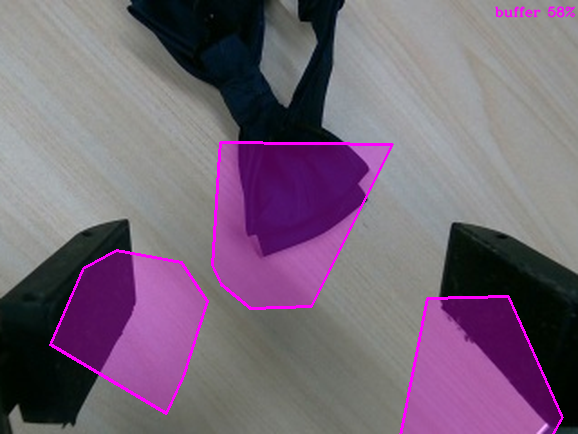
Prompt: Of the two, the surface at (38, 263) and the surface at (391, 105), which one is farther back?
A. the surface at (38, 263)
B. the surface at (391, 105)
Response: B

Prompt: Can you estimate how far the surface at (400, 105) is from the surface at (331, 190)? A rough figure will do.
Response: 2 inches.

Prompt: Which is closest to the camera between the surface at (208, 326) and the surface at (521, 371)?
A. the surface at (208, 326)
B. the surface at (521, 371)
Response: B

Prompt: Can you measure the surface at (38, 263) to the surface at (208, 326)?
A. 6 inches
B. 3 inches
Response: B

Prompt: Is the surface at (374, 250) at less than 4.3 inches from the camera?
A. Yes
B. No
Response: B

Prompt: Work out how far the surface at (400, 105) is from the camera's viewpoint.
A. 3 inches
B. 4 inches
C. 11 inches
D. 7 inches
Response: D

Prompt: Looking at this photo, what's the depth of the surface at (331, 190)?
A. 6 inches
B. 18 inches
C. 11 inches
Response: A

